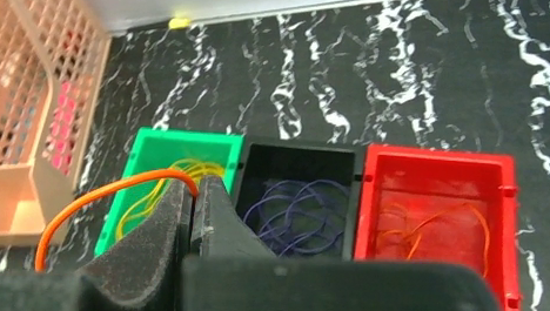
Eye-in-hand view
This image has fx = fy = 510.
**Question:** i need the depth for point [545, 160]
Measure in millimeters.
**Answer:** 524

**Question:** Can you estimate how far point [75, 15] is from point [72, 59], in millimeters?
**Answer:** 59

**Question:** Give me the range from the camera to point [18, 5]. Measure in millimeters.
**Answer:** 530

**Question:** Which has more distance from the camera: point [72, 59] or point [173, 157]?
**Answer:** point [72, 59]

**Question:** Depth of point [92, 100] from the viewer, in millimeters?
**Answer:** 673

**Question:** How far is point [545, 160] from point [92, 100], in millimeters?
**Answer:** 539

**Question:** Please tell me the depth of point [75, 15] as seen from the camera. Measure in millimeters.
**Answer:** 649

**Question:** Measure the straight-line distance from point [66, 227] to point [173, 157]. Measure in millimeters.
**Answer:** 169

